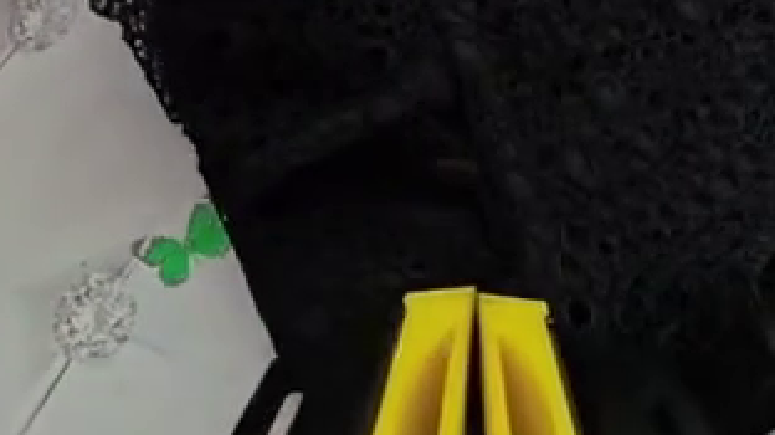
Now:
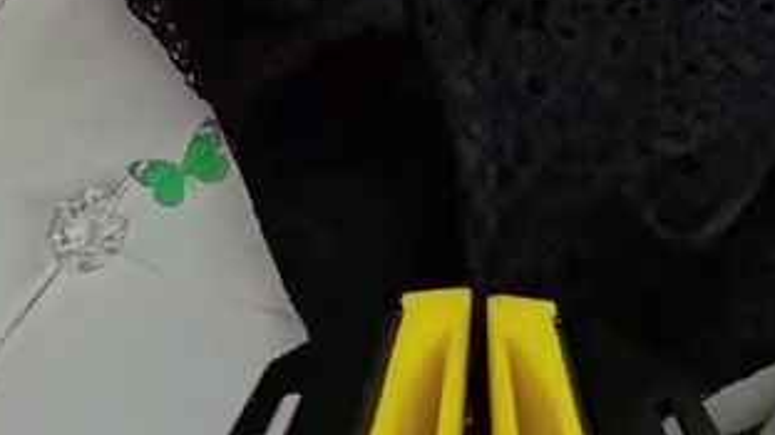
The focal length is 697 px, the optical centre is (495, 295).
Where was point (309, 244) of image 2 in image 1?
[325, 319]
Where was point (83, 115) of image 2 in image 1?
[80, 196]
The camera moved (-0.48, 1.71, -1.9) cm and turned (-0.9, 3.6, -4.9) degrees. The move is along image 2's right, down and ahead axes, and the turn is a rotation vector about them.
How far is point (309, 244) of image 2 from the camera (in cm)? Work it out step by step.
Match in image 1: (325, 319)
Lens distortion: small
With the camera's turn undone = (325, 319) rotated by (0.9, -3.6, 4.9) degrees = (277, 292)
Disparity in y = 292 - 244 = 48 px
Pixels from centre = 292 - 295 = -3 px
Depth = (focal length * move down - pixels from centre * move ahead) / disparity = (697 * 1.71 - (-3) * (-1.9)) / 48 = (1191.87 - 5.7) / 48 = 1186.17 / 48 = 24.7 cm
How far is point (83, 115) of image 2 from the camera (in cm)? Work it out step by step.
Match in image 1: (80, 196)
Lens distortion: too large to triangulate
Estimated depth ≈ 26.0 cm
